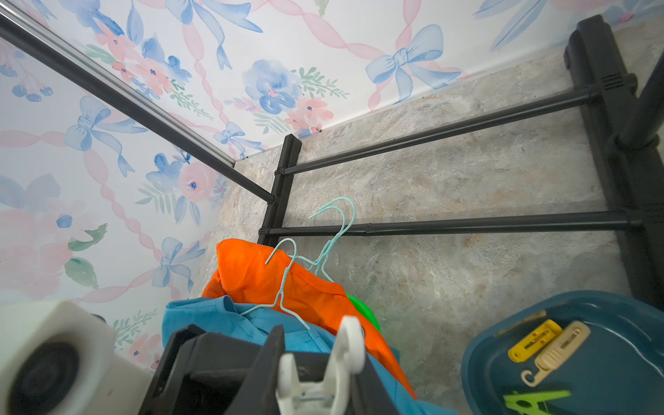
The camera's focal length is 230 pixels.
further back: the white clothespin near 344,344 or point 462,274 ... Point 462,274.
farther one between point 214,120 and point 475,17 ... Point 214,120.
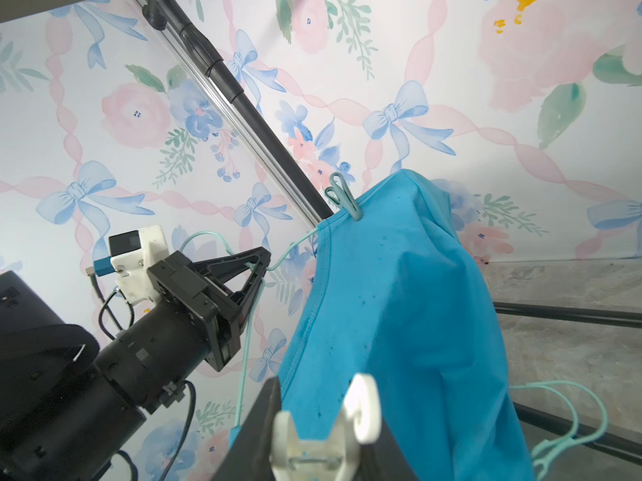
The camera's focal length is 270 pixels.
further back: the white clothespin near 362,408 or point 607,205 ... Point 607,205.
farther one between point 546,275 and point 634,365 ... Point 546,275.
